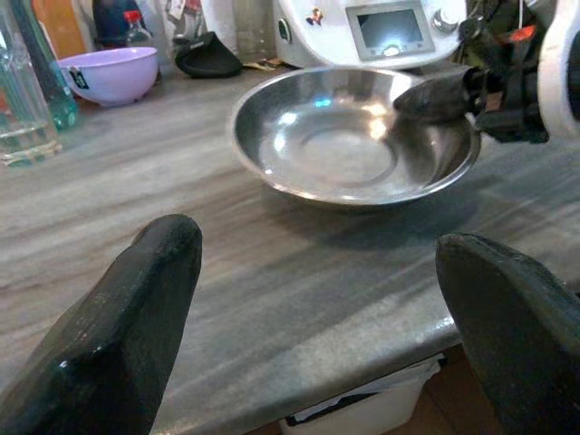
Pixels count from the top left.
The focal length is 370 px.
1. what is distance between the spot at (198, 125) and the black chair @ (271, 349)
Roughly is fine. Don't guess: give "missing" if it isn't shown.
missing
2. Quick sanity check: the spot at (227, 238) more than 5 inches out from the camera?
Yep.
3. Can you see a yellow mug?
Nope.
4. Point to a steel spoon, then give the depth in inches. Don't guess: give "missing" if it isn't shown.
missing
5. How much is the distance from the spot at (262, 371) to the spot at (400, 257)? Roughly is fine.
4 inches.
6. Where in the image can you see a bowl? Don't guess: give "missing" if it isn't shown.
(354, 135)
